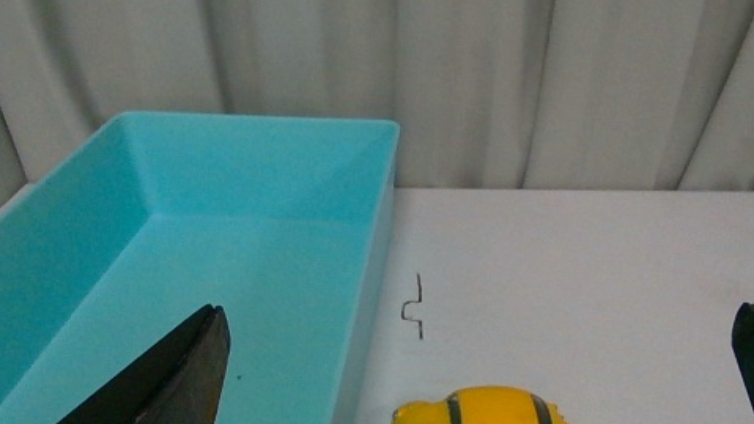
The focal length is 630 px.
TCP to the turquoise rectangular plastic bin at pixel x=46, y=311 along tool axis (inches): 9.9
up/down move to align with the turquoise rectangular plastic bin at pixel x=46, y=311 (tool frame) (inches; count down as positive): 8.9
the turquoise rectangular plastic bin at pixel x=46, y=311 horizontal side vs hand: left
